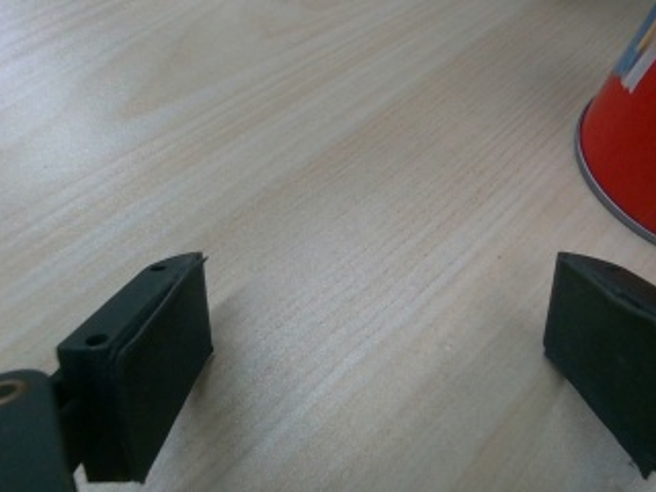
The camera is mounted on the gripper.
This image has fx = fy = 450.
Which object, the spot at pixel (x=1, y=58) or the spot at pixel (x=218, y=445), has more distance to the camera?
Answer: the spot at pixel (x=1, y=58)
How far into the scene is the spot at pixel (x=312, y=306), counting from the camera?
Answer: 0.109 metres
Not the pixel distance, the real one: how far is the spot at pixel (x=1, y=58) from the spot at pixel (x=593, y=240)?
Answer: 0.200 metres
